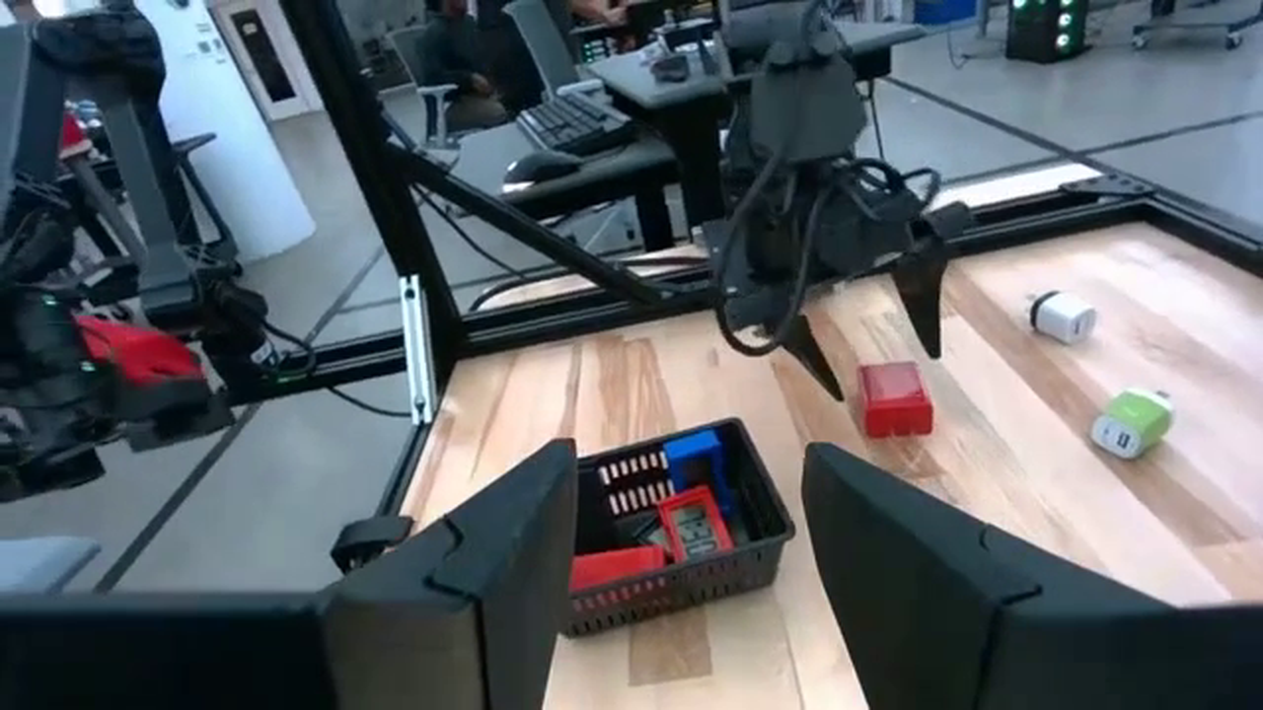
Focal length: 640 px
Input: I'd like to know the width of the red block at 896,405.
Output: 4.5 cm
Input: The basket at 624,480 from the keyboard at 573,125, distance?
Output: 87.0 cm
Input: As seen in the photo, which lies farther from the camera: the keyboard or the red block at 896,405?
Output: The keyboard
